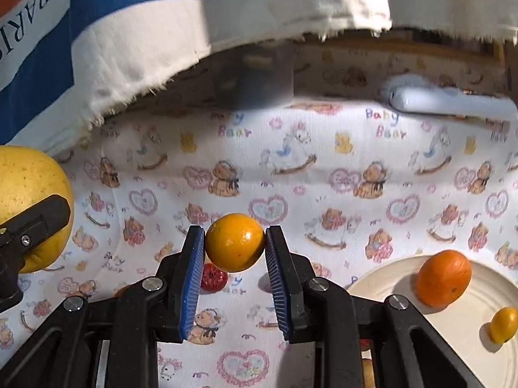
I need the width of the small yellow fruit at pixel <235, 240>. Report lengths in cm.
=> I'd estimate 2.6 cm.
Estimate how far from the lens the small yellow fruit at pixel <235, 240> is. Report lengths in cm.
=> The depth is 11.0 cm.
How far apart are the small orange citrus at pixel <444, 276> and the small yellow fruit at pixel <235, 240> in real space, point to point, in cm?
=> Approximately 16.5 cm.
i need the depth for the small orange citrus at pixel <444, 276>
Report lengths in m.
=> 0.140 m from the camera.
